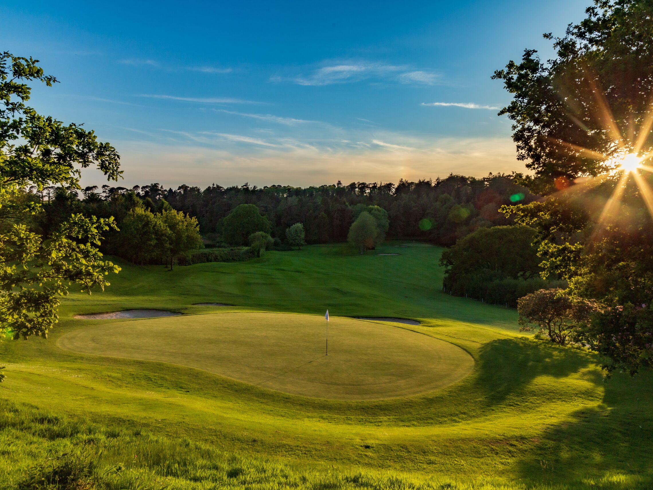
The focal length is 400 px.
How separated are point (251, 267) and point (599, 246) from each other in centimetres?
4646

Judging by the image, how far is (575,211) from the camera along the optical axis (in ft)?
38.6

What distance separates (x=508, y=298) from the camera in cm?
4658

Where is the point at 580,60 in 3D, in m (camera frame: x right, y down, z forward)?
(6.74, -4.91, 10.75)

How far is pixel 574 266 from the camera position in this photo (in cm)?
1331

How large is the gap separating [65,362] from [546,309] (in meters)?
23.1

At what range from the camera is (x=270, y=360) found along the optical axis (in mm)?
14790

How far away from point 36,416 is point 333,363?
894cm

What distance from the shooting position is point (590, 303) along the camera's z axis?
20691mm

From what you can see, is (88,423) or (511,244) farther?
(511,244)

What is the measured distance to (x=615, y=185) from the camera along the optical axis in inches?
379

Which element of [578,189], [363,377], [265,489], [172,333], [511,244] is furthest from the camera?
[511,244]

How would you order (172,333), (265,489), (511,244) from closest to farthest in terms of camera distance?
(265,489) → (172,333) → (511,244)

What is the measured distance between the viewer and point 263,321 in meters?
21.3

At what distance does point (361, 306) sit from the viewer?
32.9 meters

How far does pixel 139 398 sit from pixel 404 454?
23.4 ft

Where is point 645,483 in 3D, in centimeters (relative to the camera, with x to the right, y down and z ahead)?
(576, 432, 733)

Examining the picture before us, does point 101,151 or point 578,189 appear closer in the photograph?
point 101,151

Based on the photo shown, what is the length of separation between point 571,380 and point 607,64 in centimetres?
1077

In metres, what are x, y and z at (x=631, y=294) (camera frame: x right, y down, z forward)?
(7.43, 1.22, 9.88)

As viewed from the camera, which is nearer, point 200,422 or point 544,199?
point 200,422

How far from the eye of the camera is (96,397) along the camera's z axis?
1058 cm

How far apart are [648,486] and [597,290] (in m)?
4.87
